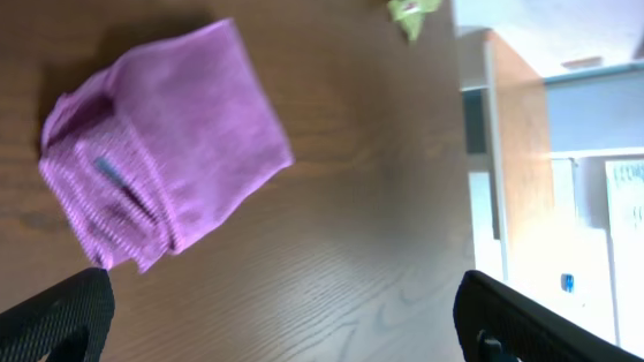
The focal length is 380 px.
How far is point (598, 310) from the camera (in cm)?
285.1
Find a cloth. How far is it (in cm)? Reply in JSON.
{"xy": [166, 142], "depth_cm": 21.0}
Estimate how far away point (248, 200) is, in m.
0.32
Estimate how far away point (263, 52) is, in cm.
34.4
